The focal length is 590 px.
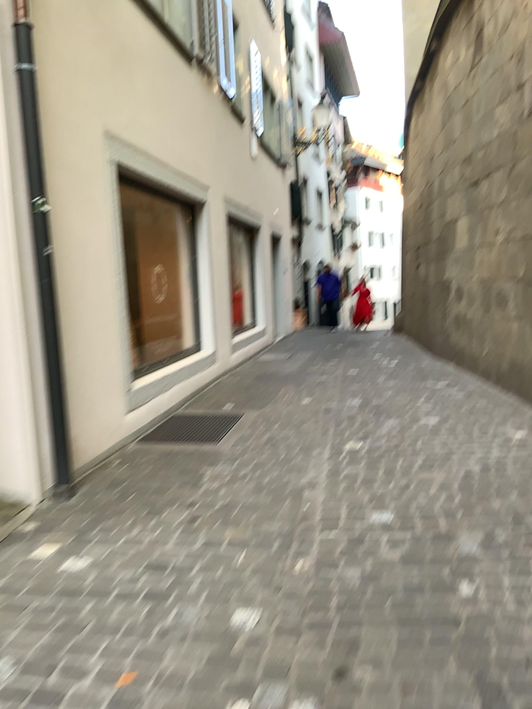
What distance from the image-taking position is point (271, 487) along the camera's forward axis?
10.9ft

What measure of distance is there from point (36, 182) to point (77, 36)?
3.86 ft

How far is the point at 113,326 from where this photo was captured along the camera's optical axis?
4188mm

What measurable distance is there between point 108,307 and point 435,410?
2.71 m

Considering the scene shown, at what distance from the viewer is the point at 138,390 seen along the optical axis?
15.9ft

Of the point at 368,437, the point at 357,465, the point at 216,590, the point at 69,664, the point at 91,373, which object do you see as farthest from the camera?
the point at 368,437

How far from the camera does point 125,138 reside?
4598 millimetres

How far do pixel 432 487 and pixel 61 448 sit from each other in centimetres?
207

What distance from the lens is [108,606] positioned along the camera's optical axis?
7.15ft

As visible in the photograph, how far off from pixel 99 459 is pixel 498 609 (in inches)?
105

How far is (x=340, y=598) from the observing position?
2193mm

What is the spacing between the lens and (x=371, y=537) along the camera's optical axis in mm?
2656

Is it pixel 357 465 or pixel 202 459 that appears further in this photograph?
pixel 202 459

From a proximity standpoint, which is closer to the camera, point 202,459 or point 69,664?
point 69,664

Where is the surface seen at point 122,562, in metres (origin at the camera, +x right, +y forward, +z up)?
(-0.61, 2.52, -0.92)

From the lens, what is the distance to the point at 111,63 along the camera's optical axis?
430 cm

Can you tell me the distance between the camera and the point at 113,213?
436 centimetres

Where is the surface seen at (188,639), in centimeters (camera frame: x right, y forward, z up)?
(-26, 198, -98)

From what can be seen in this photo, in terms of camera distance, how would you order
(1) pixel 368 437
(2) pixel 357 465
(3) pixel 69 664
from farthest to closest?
(1) pixel 368 437 → (2) pixel 357 465 → (3) pixel 69 664

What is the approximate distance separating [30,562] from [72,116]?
2630 millimetres

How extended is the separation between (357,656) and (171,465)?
2.14 metres

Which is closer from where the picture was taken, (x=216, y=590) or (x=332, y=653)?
(x=332, y=653)

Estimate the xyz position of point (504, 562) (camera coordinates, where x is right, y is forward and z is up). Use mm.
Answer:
(946, 2334, -852)
